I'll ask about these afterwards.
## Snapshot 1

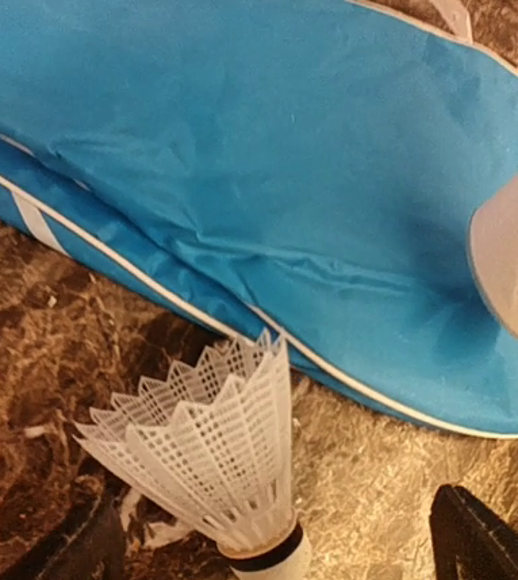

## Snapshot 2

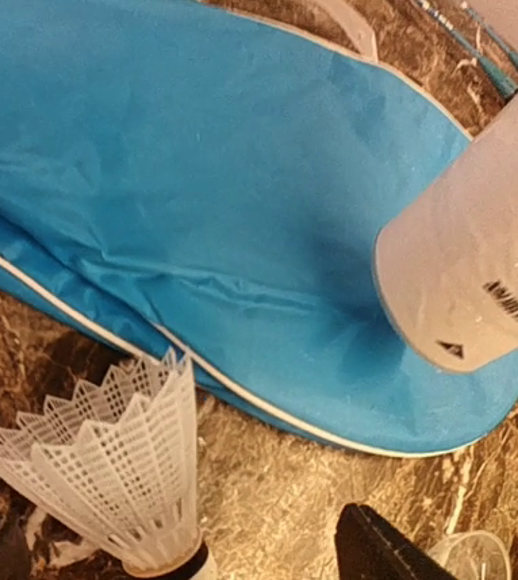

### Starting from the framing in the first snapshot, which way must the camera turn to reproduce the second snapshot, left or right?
right

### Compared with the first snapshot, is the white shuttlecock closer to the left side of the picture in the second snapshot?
yes

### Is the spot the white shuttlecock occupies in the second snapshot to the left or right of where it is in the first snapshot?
left

